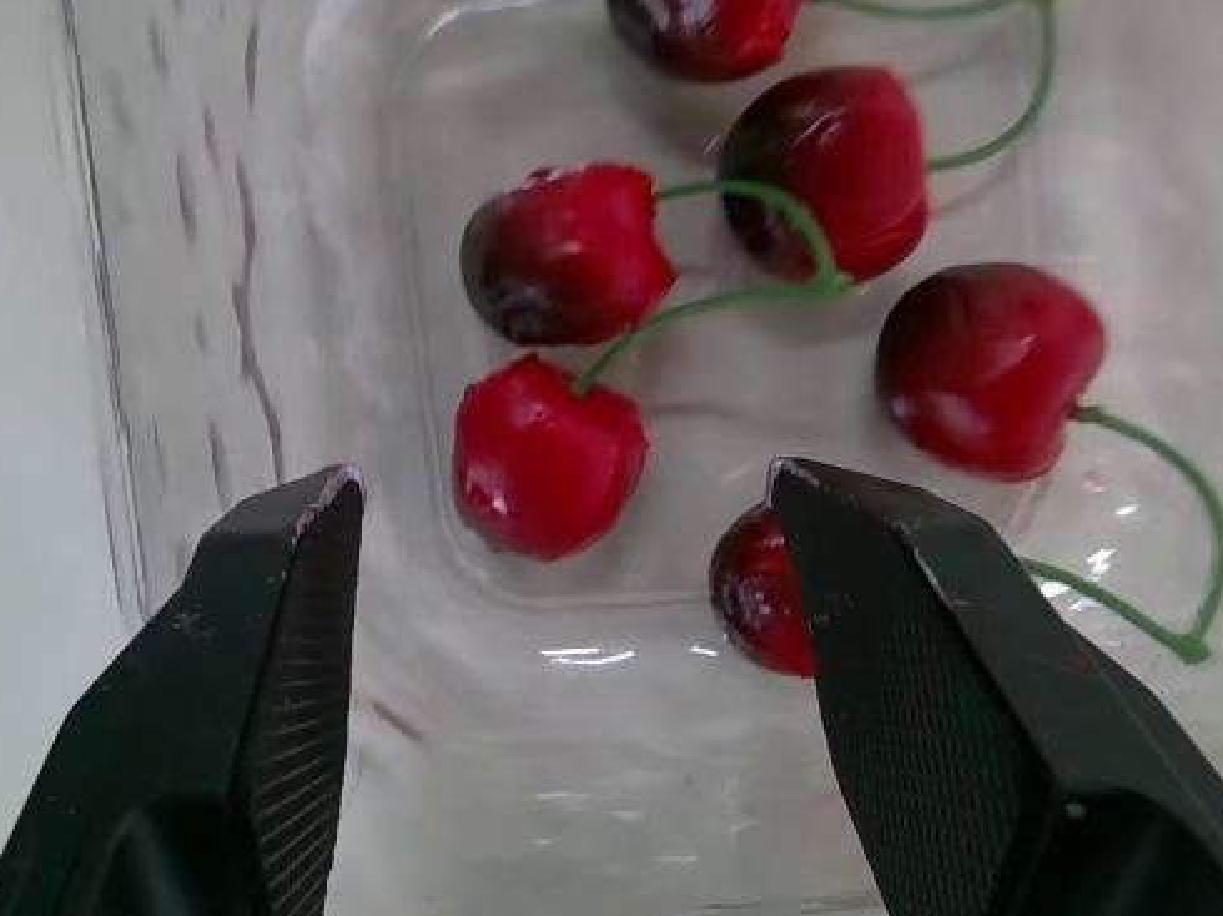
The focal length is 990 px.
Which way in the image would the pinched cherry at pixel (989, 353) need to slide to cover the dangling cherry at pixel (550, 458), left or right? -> left
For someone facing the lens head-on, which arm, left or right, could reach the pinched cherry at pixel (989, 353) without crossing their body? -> left
